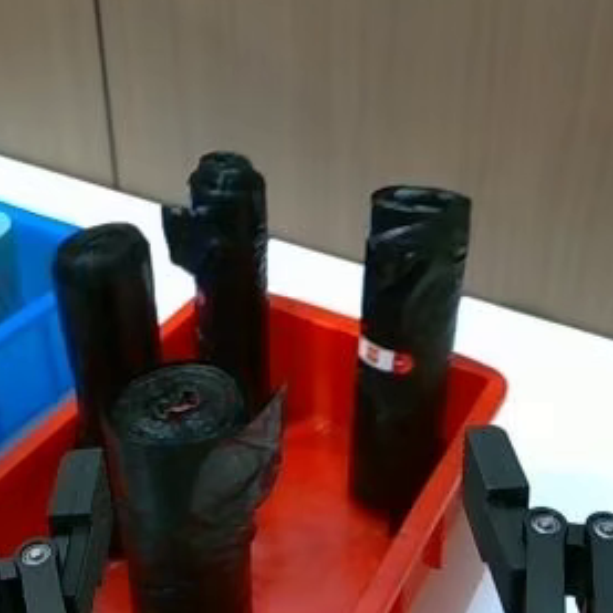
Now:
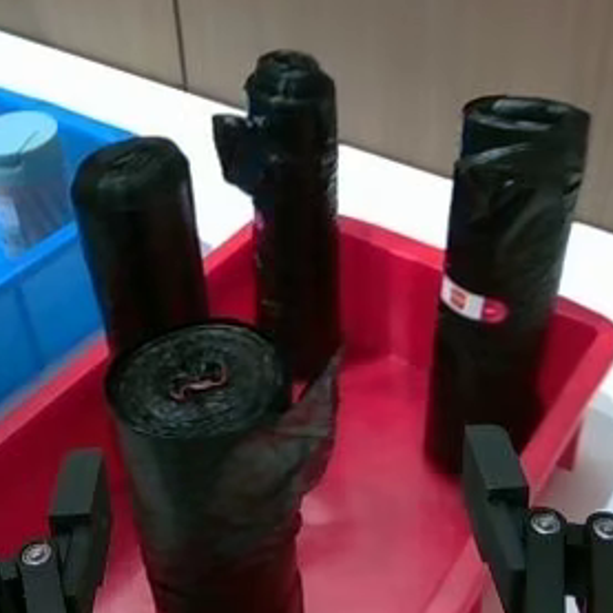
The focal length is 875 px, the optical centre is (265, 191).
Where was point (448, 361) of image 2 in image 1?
[366, 410]
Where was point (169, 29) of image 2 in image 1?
[101, 134]
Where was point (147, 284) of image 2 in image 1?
[115, 346]
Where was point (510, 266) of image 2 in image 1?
[413, 325]
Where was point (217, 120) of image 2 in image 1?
[166, 210]
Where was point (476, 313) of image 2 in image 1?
[388, 365]
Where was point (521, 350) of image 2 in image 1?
[426, 396]
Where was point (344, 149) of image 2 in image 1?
[270, 235]
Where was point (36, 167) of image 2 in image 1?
out of view
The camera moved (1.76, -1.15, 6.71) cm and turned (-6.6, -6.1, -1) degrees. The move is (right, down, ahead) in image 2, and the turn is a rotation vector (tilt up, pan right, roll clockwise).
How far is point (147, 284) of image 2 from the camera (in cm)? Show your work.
Match in image 1: (115, 346)
Lens distortion: small
Corrected for the turn = (115, 346) rotated by (6.6, 6.1, 1) degrees = (209, 241)
Disparity in x = 209 − 147 = 62 px
Pixels from centre = 209 − 265 = -56 px
Depth = (focal length × move right − pixels from centre × move ahead) / disparity = (875 × 1.76 − (-56) × 6.71) / 62 = (1540 − (-375.76)) / 62 = 1915.76 / 62 = 30.9 cm
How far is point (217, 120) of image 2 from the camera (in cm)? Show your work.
Match in image 1: (166, 210)
Lens distortion: small
Corrected for the turn = (166, 210) rotated by (6.6, 6.1, 1) degrees = (260, 108)
Disparity in x = 260 − 217 = 43 px
Pixels from centre = 260 − 265 = -5 px
Depth = (focal length × move right − pixels from centre × move ahead) / disparity = (875 × 1.76 − (-5) × 6.71) / 43 = (1540 − (-33.55)) / 43 = 1573.55 / 43 = 36.6 cm
